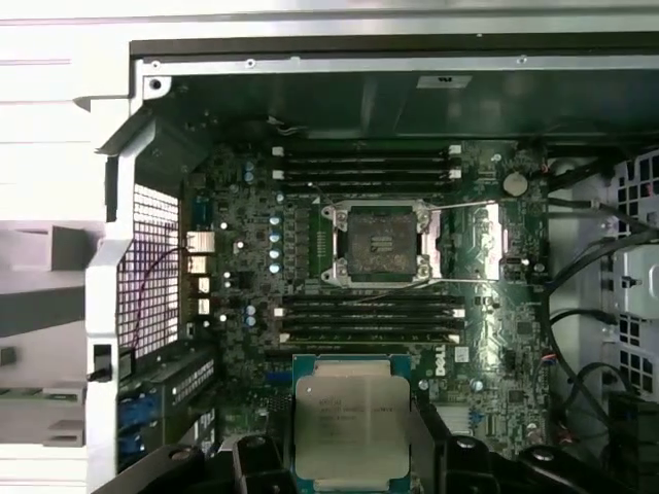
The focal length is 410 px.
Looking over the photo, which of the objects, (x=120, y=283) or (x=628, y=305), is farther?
(x=628, y=305)

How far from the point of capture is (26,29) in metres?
0.392

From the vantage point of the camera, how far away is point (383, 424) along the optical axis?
0.493 feet

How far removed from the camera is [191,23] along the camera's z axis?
1.266 feet

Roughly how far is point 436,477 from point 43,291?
31.6 centimetres

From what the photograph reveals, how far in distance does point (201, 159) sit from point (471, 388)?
291 millimetres

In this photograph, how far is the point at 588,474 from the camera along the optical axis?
0.318ft

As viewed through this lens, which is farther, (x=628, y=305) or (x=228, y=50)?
(x=628, y=305)

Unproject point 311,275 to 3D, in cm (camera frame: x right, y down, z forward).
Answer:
(-1.4, 2.1, 35.5)

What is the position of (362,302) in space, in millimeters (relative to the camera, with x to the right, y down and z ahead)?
(31, 44, 353)

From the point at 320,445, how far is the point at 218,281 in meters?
0.227

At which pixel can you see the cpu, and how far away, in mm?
(350, 426), 150 mm

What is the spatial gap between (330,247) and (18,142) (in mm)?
319

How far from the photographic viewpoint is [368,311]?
1.150 ft

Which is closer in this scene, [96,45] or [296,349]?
[96,45]

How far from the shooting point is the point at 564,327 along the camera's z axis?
0.360m

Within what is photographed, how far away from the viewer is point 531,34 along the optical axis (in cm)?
20.2

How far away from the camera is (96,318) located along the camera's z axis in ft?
0.682
